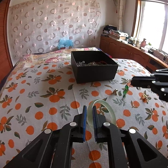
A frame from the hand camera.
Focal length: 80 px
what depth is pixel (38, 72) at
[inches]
roughly 10.7 inches
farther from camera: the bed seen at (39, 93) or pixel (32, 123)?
the bed seen at (39, 93)
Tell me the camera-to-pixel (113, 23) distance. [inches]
roughly 69.0 inches
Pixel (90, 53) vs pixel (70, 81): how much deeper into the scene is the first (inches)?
roughly 2.7 inches
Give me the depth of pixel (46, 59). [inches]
roughly 41.7 inches
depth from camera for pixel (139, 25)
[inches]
roughly 49.1 inches
